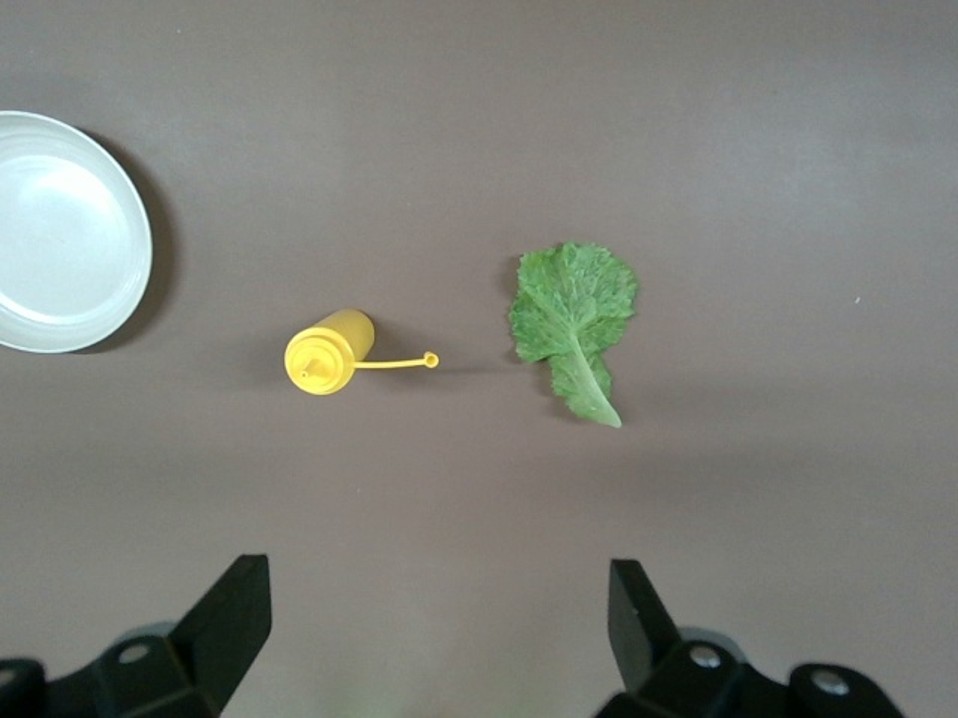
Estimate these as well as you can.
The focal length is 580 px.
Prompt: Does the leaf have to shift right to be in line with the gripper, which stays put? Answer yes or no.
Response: No.

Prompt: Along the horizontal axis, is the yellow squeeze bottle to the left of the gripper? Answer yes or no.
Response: Yes.

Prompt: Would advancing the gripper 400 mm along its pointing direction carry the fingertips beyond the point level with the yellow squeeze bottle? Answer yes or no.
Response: Yes.

